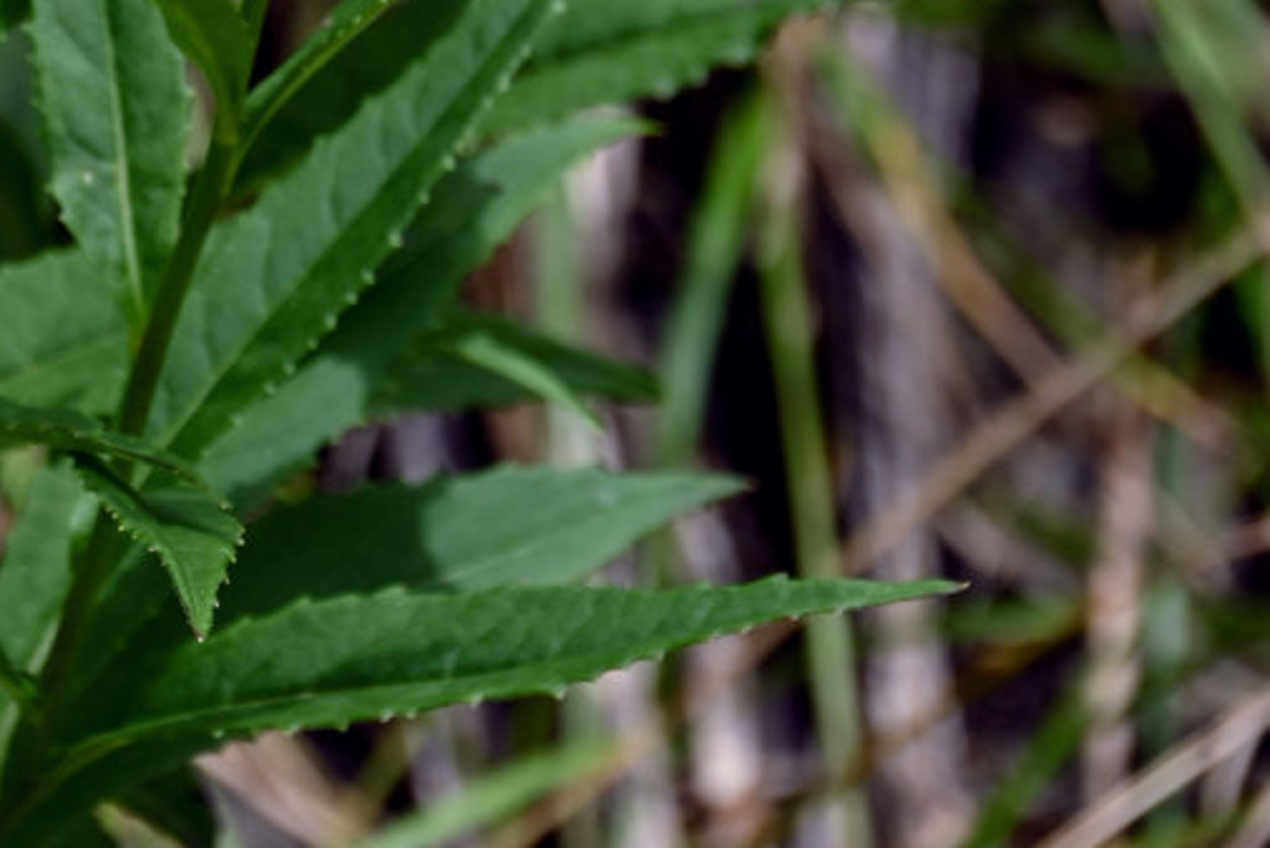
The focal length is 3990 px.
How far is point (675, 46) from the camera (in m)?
0.438
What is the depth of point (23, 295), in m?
0.419
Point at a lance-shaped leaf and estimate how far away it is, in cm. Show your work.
Location: (388, 668)
Edges: (64, 728), (924, 585)
Size in the image = √((924 - 64)² + (728 - 585)²) = 872 px
Physical size ≈ 8.2 cm
Distance = focal length × physical size / size in the image = 3990 × 8.2 / 872 = 37.5 cm
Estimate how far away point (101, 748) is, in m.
0.382
